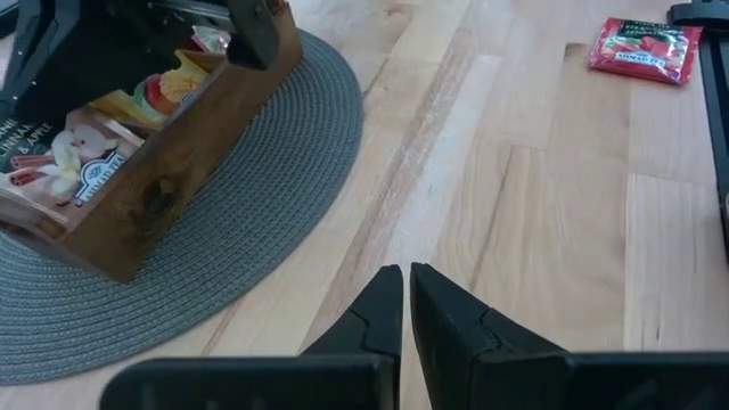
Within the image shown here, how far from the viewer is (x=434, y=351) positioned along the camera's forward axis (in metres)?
0.081

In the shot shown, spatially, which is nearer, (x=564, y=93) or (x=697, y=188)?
(x=697, y=188)

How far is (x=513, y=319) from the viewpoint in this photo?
181 mm

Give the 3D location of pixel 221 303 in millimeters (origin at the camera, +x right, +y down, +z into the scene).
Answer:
(-82, 53, 207)

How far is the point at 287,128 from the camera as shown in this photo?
284 millimetres

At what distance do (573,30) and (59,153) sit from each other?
383 millimetres

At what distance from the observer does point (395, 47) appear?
1.087 feet

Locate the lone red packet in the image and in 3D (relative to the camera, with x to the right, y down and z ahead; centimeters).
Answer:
(644, 51), at (20.9, -11.9, 27.5)

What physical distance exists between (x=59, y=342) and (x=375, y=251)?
0.626ft

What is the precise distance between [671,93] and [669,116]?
0.082 feet

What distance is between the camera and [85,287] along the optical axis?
0.754ft

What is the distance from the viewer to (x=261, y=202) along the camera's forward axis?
9.68 inches

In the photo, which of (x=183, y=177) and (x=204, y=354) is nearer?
(x=204, y=354)

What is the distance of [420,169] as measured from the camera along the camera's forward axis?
0.242 meters

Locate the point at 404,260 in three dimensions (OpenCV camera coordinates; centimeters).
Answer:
(2.1, 2.9, 20.7)

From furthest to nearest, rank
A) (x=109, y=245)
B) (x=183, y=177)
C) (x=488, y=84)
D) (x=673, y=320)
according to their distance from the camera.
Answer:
1. (x=488, y=84)
2. (x=183, y=177)
3. (x=109, y=245)
4. (x=673, y=320)

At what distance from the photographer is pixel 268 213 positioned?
9.43 inches

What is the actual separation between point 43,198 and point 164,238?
68 mm
